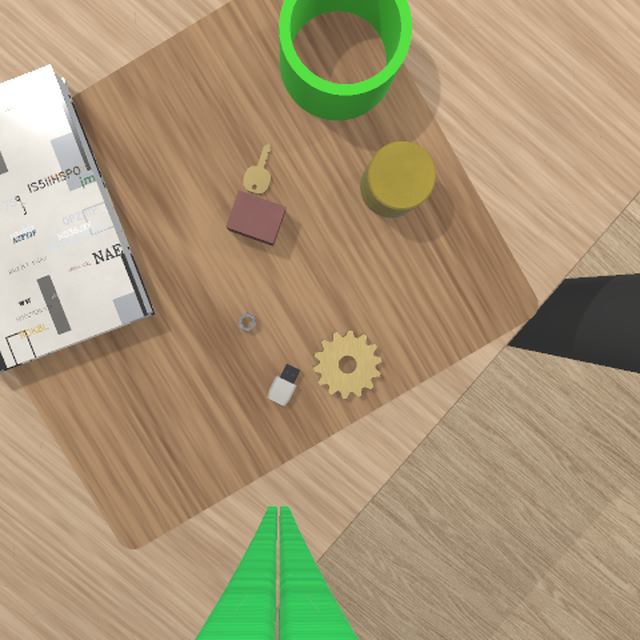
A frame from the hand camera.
How far do you have to raise or lower the gripper, in its own frame, to point straight at the block at pixel (256, 218)?
(a) down: 116 millimetres (b) up: 116 millimetres
Answer: b
How far laterally do the gripper fingers have to travel to be aligned with the plug at pixel (284, 386)?
Answer: right: 4 millimetres
In tool terms, how much left/right and up/down until the tool tip points at the cylinder at pixel (398, 179)?
(a) left: 84 millimetres / down: 141 millimetres (b) right: 84 millimetres / down: 141 millimetres (c) left: 84 millimetres / up: 141 millimetres (d) right: 84 millimetres / up: 141 millimetres
Answer: d
